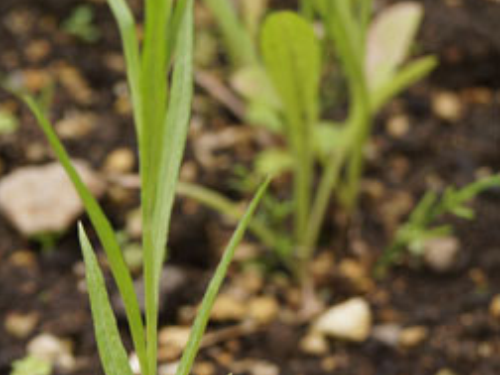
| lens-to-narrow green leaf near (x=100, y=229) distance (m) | 0.485 |
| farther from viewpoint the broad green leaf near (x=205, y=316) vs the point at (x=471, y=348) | point at (x=471, y=348) |
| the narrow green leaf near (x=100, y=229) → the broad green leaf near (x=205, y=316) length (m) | 0.034 |
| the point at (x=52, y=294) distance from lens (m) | 0.708 |
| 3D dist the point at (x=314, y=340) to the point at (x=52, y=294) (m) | 0.091 |
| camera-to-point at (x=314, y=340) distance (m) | 0.693 |
